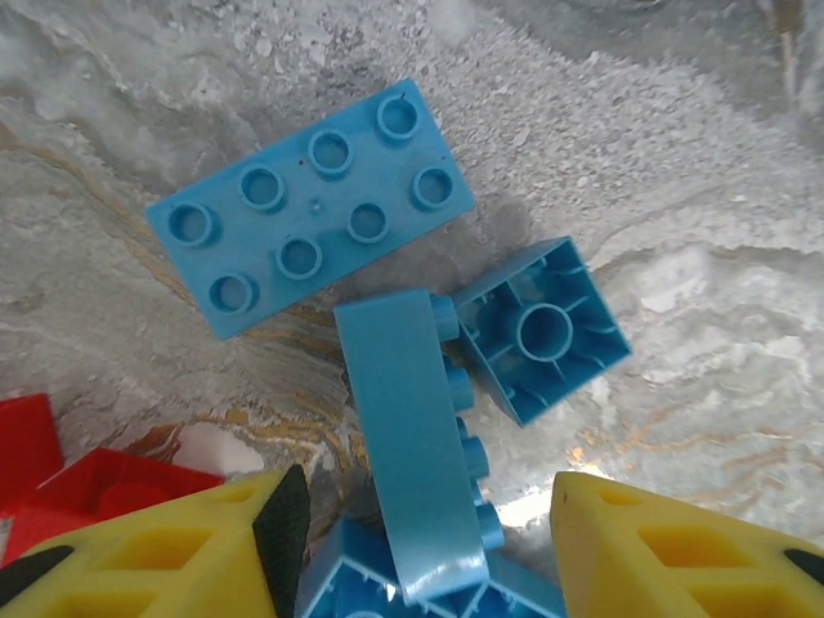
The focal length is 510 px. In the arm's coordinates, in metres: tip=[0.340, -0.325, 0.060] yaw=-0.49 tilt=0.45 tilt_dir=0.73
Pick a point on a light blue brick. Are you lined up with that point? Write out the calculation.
Light blue brick: at (410, 438)
Where the gripper would land: (418, 482)
Offset right in the image: about -0.002 m
Offset up in the image: about 0.009 m
Image right, in the arm's axes = (cos(yaw), sin(yaw)) = (cos(-0.49), sin(-0.49)) = (0.882, -0.471)
Image up, in the arm's axes = (-sin(yaw), cos(yaw)) = (0.471, 0.882)
Move = offset right * image right + offset up * image up = -0.002 * (0.882, -0.471) + 0.009 * (0.471, 0.882) = (0.002, 0.009) m
Target = tip + move = (0.340, -0.325) + (0.002, 0.009) = (0.342, -0.316) m
Length of the move = sqrt(0.002^2 + 0.009^2) = 0.009 m
Lined up (within 0.02 m)? 0.009 < 0.02, so yes
